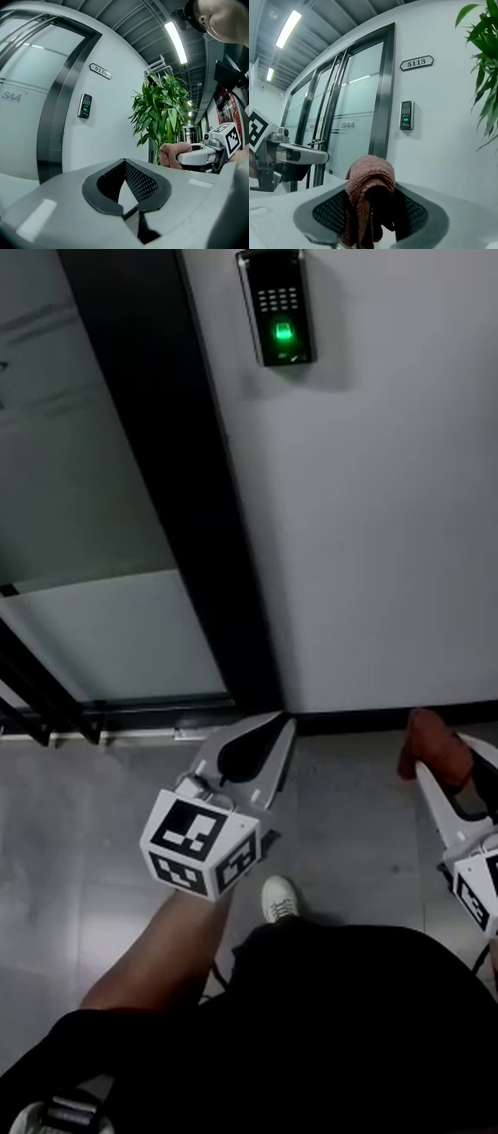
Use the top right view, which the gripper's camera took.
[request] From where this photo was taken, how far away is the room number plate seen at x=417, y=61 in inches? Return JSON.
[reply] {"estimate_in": 27.8}
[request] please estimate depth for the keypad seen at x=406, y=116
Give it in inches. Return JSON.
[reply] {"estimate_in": 24.2}
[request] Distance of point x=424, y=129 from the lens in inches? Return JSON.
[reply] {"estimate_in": 22.2}
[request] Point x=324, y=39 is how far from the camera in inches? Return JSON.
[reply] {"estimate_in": 75.8}
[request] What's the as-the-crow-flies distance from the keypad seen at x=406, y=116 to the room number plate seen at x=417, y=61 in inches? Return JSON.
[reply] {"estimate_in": 18.5}
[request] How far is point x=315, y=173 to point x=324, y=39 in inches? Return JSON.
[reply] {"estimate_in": 109.9}
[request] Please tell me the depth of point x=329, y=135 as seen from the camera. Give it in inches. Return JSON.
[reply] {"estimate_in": 44.7}
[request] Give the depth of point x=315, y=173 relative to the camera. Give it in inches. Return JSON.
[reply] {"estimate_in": 40.5}
